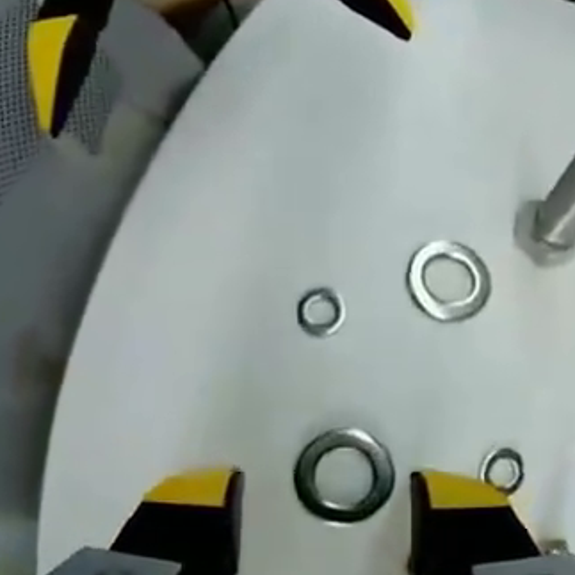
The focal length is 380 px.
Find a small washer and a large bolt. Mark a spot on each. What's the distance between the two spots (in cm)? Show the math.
Small washer: at (319, 296), depth: about 15.2 cm
Large bolt: at (549, 221), depth: about 13.2 cm
Offset in the image plane: about 10.1 cm
Depth offset = 15.2 - 13.2 = 2.0 cm
Total distance = sqrt(offset in the image plane^2 + depth offset^2) = sqrt(10.1^2 + 2.0^2) = 10.3 cm
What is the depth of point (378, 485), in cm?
12.4
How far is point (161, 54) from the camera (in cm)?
19.6
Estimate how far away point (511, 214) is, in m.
0.158
